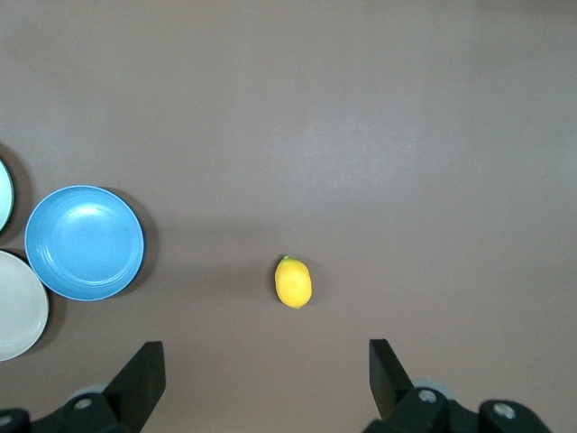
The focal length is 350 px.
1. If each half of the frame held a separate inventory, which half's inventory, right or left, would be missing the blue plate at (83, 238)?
right
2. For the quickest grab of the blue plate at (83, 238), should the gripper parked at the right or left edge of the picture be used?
left
